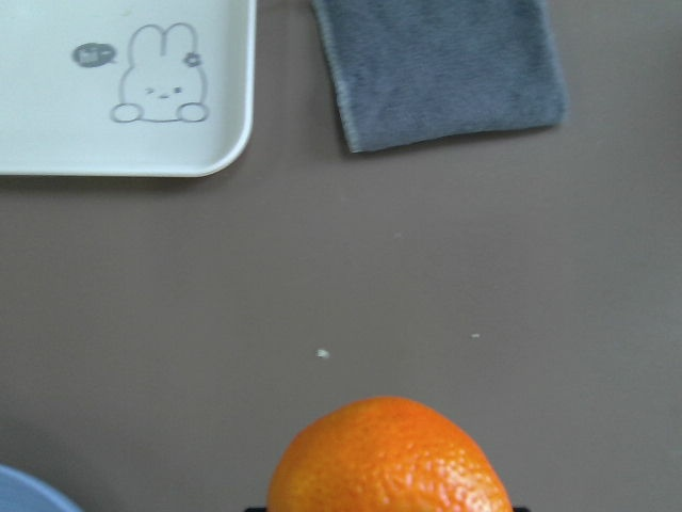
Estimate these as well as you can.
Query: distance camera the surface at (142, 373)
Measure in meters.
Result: 0.282 meters.
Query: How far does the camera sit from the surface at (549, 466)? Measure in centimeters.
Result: 25.7 centimeters or so.
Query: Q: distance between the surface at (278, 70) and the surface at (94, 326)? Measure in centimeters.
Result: It comes to 18.6 centimeters.
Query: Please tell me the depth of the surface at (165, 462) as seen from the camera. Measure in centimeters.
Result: Depth: 27.5 centimeters.
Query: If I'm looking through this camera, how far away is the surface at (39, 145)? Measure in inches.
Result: Roughly 11.9 inches.
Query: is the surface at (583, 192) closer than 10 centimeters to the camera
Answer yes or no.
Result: No
